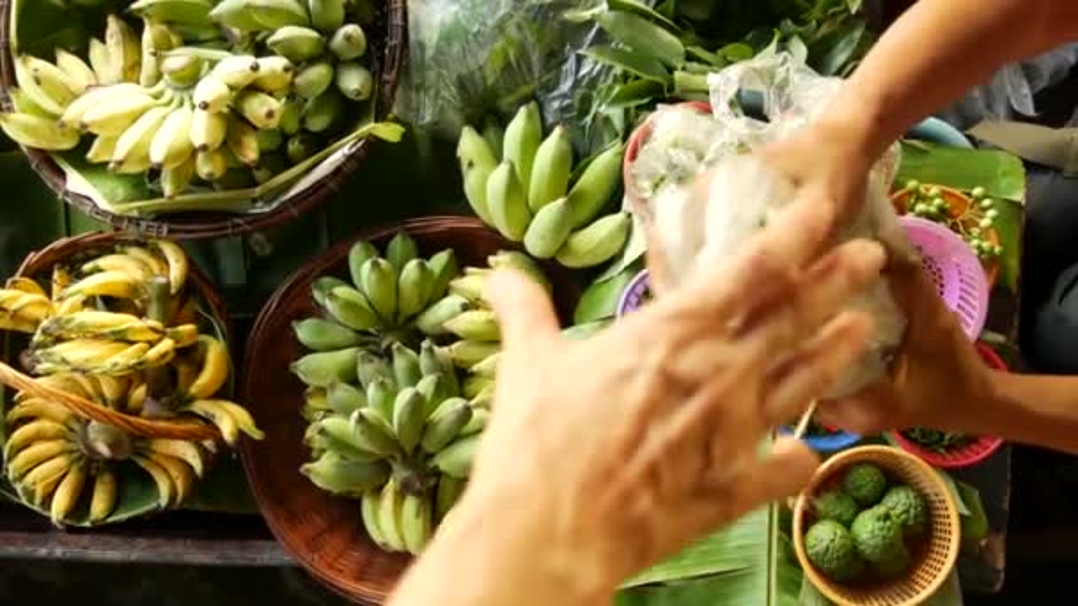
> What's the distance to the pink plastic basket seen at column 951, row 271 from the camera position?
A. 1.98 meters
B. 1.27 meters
A.
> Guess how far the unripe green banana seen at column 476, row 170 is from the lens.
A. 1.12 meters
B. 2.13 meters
B.
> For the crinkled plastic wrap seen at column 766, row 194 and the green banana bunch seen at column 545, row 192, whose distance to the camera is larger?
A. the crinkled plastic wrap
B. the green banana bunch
B.
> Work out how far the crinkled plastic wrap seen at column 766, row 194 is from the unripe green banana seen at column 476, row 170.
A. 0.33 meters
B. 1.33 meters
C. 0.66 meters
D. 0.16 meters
C.
